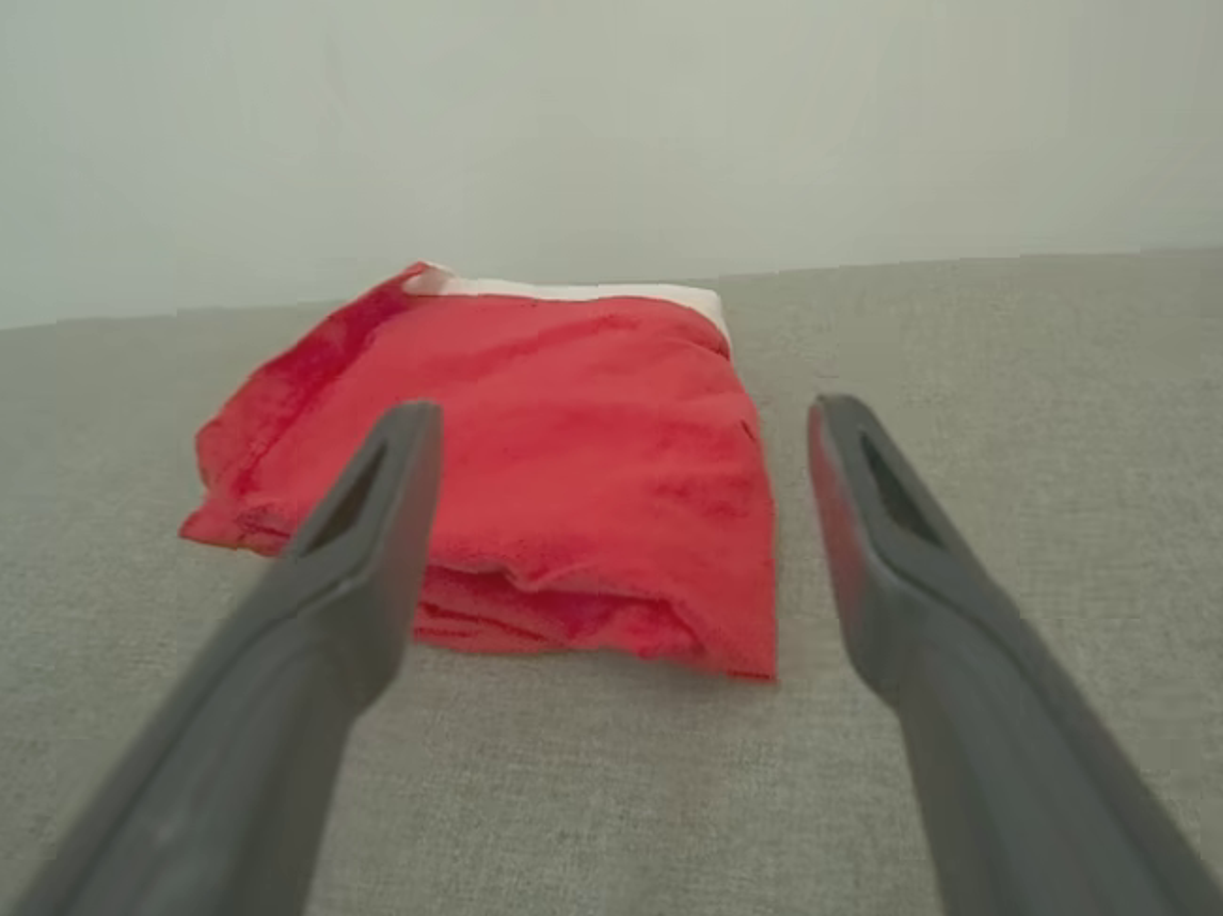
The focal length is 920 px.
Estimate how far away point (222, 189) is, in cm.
71.3
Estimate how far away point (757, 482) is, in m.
0.261
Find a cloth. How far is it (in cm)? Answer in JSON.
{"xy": [604, 523], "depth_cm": 22.8}
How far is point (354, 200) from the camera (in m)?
0.692
